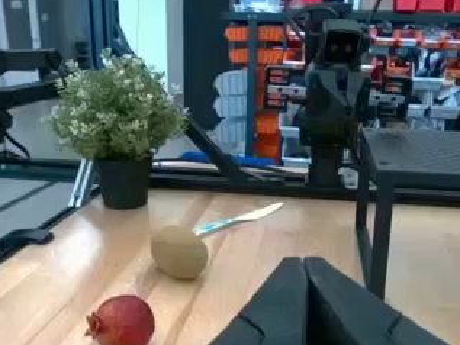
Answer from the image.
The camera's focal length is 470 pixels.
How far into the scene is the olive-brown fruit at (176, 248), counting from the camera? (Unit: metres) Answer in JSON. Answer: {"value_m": 0.486}
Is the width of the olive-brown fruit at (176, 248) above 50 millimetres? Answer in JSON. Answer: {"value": true}
